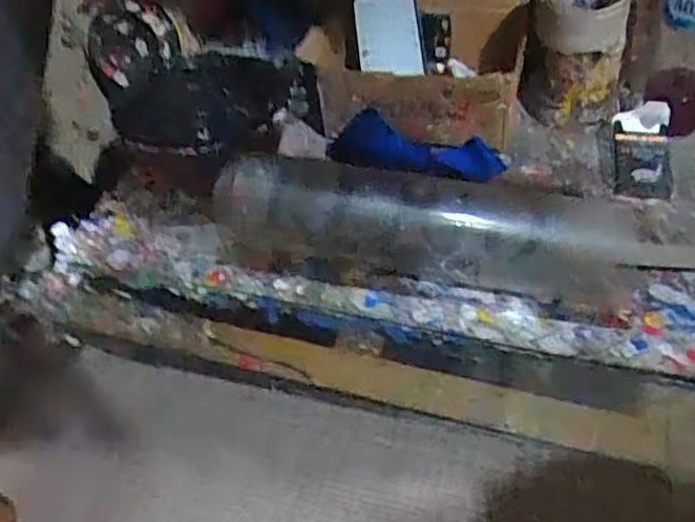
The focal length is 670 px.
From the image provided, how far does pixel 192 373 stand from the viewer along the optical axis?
535mm

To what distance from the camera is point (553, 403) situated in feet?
1.644

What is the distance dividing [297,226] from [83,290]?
208 millimetres

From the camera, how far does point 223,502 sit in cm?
45.7

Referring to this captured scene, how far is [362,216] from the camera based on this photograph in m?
0.557

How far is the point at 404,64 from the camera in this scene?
2.509 feet

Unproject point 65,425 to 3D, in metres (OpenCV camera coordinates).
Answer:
(-0.207, 0.121, 0.519)

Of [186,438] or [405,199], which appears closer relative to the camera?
[186,438]

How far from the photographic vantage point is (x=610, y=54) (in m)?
0.651

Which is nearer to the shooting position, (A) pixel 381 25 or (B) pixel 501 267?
(B) pixel 501 267

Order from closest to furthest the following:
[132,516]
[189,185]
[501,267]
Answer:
[132,516] < [501,267] < [189,185]

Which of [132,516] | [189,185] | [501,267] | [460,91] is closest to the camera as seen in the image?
[132,516]

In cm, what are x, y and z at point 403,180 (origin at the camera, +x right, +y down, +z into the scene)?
(4.9, -7.0, 57.9)

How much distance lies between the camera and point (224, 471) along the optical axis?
1.546ft

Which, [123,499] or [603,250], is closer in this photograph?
[123,499]

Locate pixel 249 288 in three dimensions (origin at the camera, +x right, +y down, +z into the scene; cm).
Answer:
(-8.6, 2.4, 60.1)

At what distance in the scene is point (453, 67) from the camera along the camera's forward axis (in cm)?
75.1

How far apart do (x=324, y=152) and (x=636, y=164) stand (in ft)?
1.064

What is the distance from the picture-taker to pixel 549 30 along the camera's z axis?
639mm

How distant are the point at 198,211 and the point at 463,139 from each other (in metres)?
0.278

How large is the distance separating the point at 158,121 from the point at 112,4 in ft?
0.450

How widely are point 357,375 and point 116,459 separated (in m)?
0.182

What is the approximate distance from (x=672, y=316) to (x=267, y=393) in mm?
328
